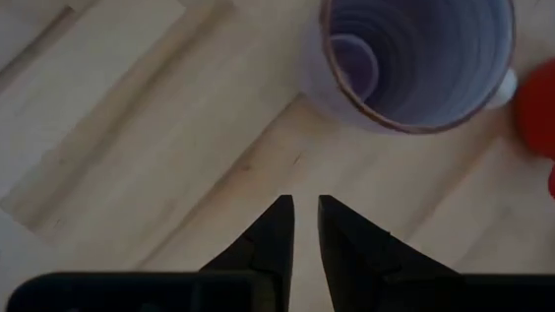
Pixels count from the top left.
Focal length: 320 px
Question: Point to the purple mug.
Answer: column 416, row 49

